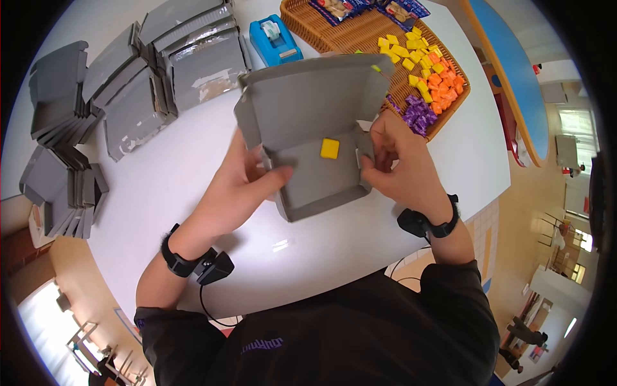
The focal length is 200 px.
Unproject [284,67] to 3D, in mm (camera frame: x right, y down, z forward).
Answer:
(-13, -93, 115)

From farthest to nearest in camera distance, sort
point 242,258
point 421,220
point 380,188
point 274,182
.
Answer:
point 242,258 → point 421,220 → point 380,188 → point 274,182

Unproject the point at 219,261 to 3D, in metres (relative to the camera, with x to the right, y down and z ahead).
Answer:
(-0.115, 0.084, 0.247)

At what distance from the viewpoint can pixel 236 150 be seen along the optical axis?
0.664 feet

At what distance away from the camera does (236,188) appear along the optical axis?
0.190 metres

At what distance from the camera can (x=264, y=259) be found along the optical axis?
12.27 inches

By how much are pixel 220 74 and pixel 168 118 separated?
0.108m

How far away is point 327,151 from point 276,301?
0.878ft

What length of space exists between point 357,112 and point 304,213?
0.141m

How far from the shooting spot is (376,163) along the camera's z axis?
0.254 m

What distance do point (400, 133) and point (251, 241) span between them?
263mm

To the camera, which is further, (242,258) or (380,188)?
(242,258)

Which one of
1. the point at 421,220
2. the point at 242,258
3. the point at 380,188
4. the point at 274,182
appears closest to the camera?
the point at 274,182

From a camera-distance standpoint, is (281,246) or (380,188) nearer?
(380,188)

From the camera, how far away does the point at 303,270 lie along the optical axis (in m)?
0.317

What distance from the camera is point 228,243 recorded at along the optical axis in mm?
304

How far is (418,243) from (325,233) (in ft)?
0.622

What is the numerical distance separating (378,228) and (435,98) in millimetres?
269

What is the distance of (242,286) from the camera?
0.313 metres

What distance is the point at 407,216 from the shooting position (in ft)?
0.907

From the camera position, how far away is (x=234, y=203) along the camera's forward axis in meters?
0.189

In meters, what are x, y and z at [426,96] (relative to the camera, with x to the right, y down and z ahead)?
(0.224, -0.188, 0.269)
